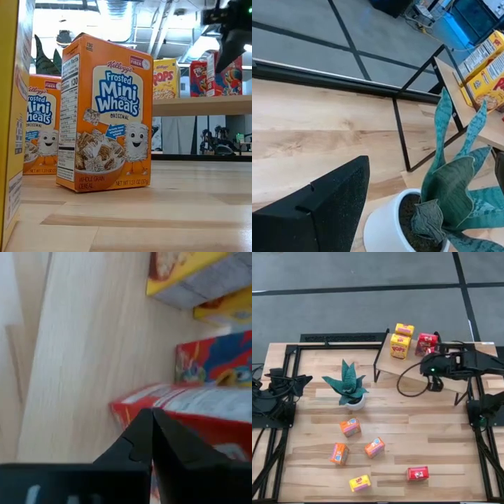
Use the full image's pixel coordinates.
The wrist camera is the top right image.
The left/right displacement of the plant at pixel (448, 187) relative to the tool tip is 2.7 cm to the right.
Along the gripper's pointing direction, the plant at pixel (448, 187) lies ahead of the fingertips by 9.8 cm.
